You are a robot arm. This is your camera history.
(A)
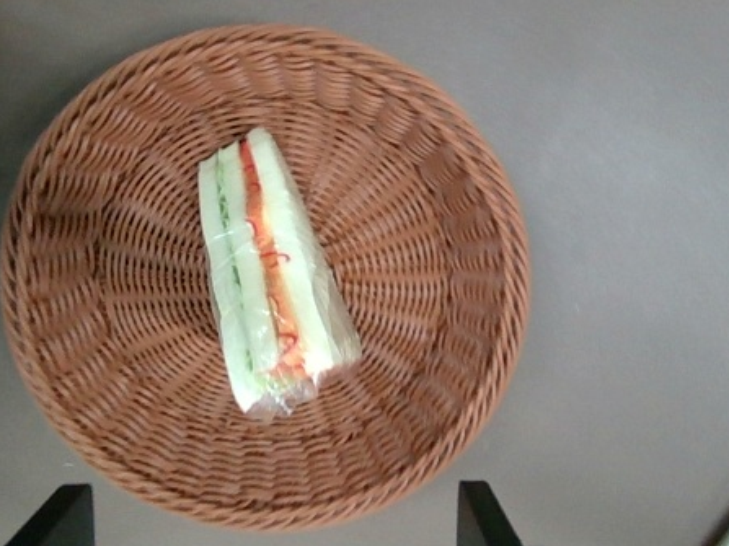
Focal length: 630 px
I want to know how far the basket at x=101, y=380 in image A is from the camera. 38.6 cm
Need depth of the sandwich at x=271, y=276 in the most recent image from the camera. 30.9 cm
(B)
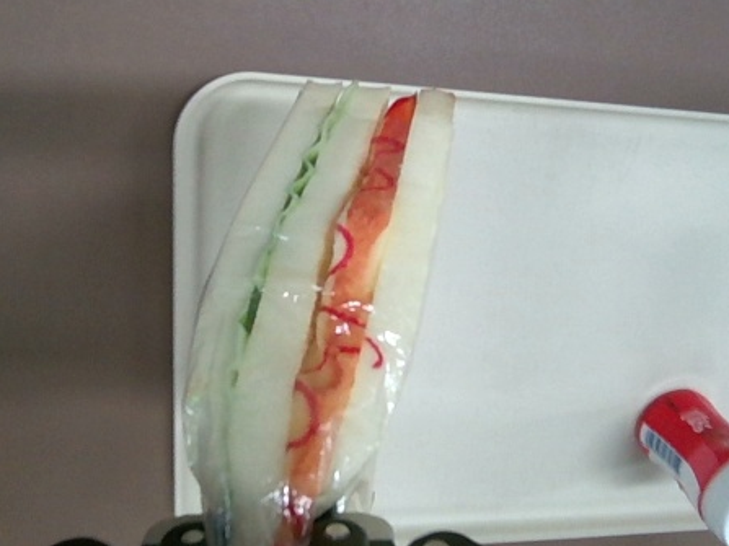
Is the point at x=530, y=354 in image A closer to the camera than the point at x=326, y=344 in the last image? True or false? false
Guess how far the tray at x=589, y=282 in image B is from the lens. 35.4 cm
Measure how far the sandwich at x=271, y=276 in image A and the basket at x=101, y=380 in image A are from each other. 15.1 cm
